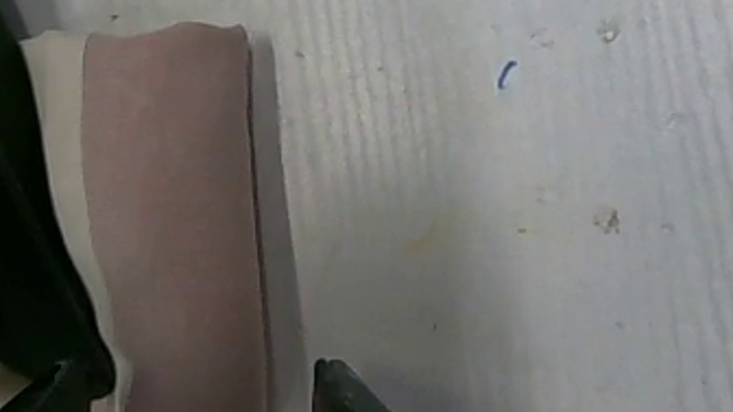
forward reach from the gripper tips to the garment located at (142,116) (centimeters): 3.9
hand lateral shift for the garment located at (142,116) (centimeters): 1.2 left
